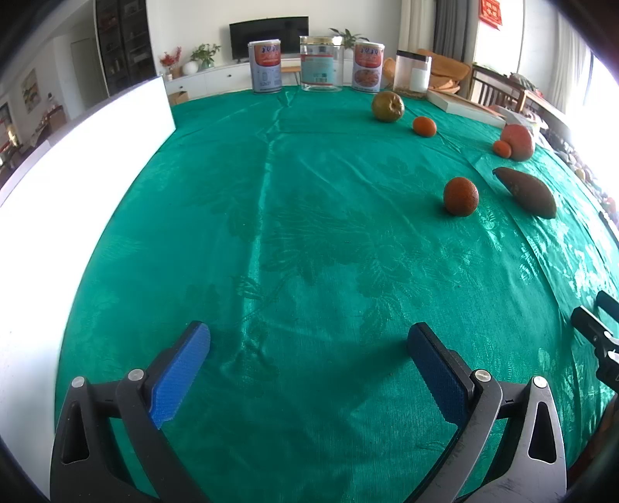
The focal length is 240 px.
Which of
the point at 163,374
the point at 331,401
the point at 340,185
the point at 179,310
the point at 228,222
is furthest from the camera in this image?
the point at 340,185

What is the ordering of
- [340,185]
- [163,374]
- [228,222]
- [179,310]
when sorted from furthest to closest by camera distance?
[340,185], [228,222], [179,310], [163,374]

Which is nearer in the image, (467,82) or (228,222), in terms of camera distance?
(228,222)

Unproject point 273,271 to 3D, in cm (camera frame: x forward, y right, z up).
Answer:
(13.7, -1.9, -0.9)

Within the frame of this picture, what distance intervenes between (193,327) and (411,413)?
0.11 meters

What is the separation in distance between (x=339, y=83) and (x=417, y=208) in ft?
1.29

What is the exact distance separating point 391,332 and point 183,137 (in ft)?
1.13

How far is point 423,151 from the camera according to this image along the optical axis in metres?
0.24

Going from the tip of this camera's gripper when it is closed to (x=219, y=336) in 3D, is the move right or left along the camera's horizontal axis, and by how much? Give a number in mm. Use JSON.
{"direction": "left", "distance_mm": 45}

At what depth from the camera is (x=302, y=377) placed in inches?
3.94

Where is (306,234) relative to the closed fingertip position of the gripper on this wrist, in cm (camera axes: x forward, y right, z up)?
(2.4, 0.0, 4.9)

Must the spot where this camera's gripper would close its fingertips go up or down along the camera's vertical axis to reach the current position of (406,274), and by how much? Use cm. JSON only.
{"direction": "up", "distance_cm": 2.4}

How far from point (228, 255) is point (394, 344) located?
0.11 meters

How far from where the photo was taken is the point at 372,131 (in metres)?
0.26

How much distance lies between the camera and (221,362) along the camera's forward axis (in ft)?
0.34

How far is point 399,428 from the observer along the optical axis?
0.08m

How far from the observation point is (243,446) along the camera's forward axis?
78mm

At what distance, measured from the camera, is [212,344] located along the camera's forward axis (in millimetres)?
109

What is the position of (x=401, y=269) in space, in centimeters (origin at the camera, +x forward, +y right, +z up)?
(13.6, 5.7, -0.8)

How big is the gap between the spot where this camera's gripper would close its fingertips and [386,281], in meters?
0.05

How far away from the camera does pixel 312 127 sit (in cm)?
26.8

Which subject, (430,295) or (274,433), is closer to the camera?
(274,433)

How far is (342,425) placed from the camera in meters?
0.09

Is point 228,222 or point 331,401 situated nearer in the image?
point 331,401

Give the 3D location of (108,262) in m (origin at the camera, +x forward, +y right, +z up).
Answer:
(0.142, -0.157, -0.005)

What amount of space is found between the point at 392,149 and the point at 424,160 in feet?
0.12

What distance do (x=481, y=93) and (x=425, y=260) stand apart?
2.53 meters
